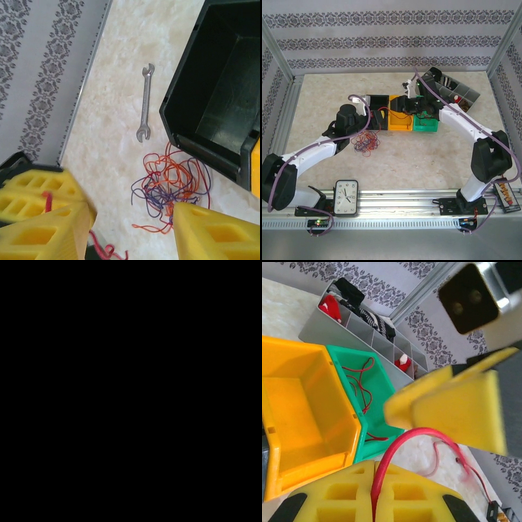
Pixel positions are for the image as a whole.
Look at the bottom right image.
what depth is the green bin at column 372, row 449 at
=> 0.329 m.
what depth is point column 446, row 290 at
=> 0.162 m.
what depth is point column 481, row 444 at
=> 0.090 m.
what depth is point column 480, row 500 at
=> 0.555 m.
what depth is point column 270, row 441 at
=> 0.187 m.
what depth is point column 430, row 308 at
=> 0.753 m.
